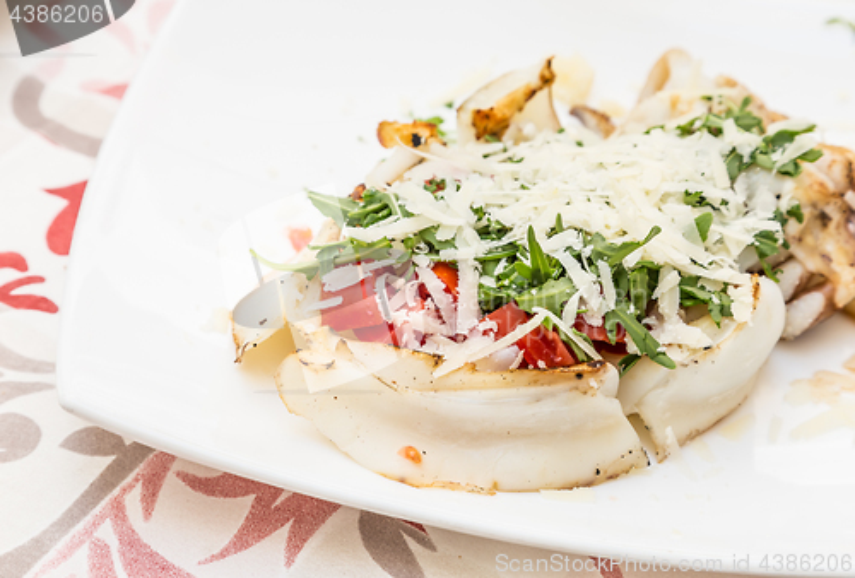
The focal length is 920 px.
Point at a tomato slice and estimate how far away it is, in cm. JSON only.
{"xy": [532, 341], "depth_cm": 25.6}
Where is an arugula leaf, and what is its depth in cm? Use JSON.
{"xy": [548, 296], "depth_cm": 25.5}
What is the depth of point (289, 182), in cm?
31.8
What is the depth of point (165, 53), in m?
0.31
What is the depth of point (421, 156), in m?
0.31
